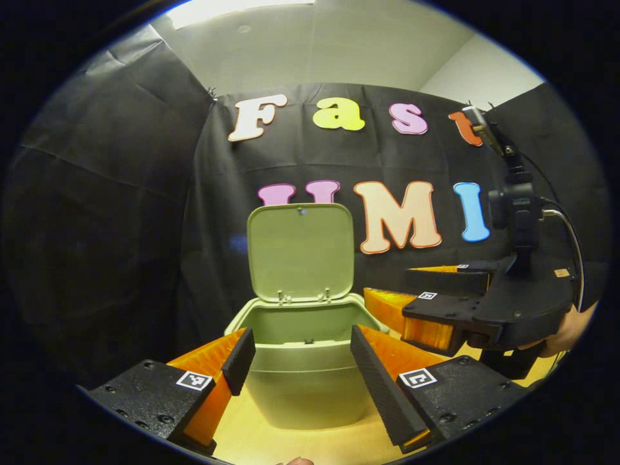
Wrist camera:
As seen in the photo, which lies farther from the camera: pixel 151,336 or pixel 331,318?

Pixel 151,336.

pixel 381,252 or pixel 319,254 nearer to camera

Pixel 319,254.

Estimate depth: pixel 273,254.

0.355 m.

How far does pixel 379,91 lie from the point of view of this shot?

0.769 m.

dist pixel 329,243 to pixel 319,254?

0.028 m.

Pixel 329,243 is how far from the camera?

0.364 m.

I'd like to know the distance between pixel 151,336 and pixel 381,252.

0.876 m.

